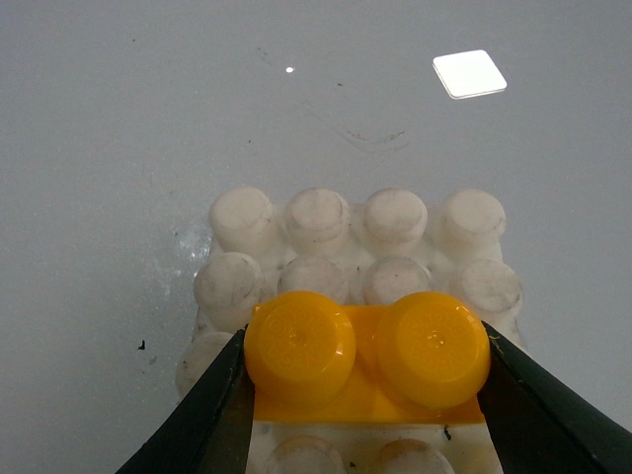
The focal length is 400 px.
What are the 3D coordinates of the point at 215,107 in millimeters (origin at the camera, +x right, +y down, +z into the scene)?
(-60, -82, 236)

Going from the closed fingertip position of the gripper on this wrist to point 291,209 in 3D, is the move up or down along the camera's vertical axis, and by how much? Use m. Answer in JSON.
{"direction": "up", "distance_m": 0.035}

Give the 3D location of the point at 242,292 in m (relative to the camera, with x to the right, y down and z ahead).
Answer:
(-0.028, 0.018, 0.147)

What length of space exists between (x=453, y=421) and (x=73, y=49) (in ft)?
1.05

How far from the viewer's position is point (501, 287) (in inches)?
5.55

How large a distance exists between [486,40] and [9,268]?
12.11 inches

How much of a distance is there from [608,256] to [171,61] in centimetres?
27.5

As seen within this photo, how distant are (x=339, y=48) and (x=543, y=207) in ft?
0.53

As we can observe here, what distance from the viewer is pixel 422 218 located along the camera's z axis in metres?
0.16

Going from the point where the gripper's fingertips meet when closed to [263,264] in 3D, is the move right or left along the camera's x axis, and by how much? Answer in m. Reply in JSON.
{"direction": "left", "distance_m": 0.031}

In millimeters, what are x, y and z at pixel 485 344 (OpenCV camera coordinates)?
(39, 23, 90)

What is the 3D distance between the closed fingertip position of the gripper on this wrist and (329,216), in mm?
69

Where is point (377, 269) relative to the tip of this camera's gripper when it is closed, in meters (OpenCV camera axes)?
(0.015, -0.012, 0.049)

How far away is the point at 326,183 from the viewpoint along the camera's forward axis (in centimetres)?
20.4

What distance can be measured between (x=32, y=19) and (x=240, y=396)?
1.147ft

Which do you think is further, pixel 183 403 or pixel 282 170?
pixel 282 170

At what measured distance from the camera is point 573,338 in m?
0.16

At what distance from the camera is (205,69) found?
0.26 m

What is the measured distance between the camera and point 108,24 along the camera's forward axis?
0.935 ft

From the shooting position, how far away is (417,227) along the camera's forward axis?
16.1cm

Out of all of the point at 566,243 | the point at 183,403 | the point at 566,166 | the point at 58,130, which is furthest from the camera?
the point at 58,130

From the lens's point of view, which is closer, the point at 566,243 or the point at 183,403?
the point at 183,403

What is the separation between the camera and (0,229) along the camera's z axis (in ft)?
0.65

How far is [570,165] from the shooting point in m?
0.20

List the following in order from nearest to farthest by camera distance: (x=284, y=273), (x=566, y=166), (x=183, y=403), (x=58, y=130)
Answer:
1. (x=183, y=403)
2. (x=284, y=273)
3. (x=566, y=166)
4. (x=58, y=130)

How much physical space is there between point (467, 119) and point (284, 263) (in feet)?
0.46
